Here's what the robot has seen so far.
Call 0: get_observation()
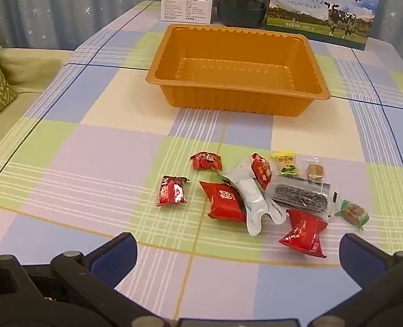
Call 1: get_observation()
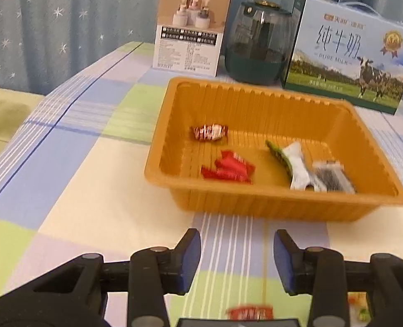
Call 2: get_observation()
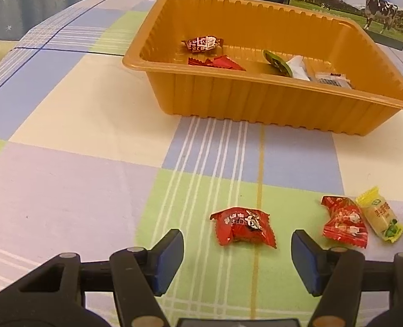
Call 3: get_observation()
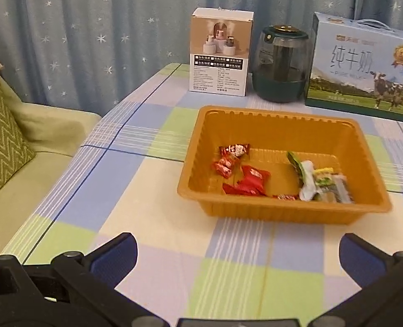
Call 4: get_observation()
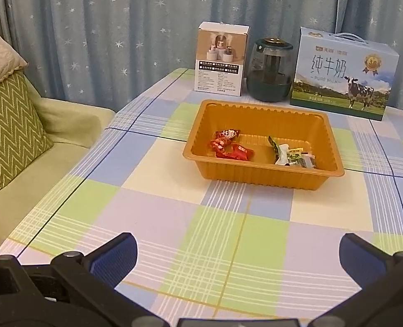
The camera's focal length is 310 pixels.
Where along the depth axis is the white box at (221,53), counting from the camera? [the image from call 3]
662 millimetres
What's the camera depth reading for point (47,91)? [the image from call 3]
1137 millimetres
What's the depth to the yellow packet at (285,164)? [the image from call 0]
402 millimetres
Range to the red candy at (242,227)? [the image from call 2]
188 millimetres
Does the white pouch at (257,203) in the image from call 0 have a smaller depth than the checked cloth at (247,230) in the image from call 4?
yes
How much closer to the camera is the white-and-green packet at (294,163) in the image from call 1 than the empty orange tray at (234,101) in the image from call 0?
99 millimetres
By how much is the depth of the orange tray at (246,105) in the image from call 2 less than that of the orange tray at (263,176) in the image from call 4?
267 millimetres
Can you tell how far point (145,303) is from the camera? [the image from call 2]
70 millimetres
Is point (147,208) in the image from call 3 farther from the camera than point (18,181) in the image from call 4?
no
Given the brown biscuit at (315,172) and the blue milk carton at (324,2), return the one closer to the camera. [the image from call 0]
the brown biscuit
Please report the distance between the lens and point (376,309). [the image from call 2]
160 millimetres
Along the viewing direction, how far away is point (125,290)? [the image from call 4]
377 millimetres
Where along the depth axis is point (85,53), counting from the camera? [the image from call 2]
365 millimetres
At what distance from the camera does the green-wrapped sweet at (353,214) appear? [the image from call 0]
339 millimetres
